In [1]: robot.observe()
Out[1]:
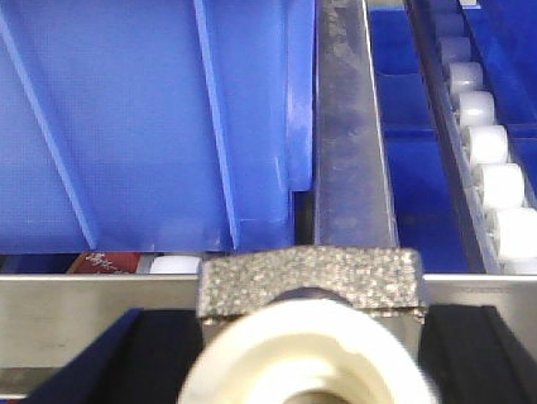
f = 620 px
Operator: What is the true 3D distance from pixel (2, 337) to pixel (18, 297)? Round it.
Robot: 3 cm
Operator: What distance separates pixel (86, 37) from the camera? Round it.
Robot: 22 cm
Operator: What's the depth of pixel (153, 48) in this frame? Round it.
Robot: 23 cm
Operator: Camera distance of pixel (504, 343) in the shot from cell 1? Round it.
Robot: 9 cm
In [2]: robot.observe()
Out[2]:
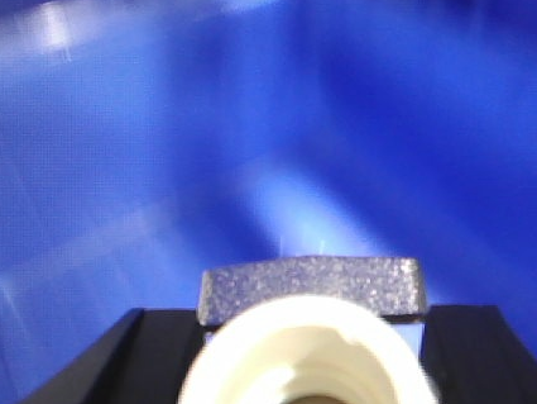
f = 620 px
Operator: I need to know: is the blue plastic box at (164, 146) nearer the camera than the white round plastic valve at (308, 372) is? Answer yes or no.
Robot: no
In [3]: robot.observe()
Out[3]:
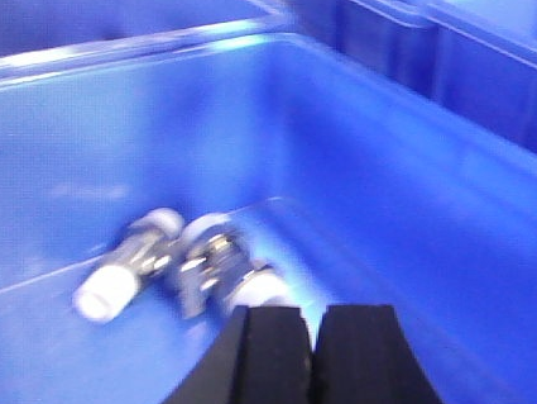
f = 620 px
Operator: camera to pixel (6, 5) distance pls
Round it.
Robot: 77 cm
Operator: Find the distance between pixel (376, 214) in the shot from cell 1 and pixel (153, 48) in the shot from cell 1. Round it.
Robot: 12 cm
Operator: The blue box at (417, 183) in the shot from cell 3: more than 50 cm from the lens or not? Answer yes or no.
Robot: no
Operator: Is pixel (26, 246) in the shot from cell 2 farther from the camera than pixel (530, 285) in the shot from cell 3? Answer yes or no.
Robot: yes
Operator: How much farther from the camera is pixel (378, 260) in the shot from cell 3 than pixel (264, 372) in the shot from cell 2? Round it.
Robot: 37 cm
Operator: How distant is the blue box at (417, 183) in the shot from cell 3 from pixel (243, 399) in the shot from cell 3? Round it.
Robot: 34 cm
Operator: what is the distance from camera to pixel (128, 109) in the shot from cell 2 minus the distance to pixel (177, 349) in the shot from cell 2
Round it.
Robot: 33 cm
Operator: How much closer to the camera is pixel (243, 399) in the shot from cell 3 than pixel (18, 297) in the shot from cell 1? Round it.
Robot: 18 cm
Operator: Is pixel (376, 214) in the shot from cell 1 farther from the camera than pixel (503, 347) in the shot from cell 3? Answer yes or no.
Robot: no
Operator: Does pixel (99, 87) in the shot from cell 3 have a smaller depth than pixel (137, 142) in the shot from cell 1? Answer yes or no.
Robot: no
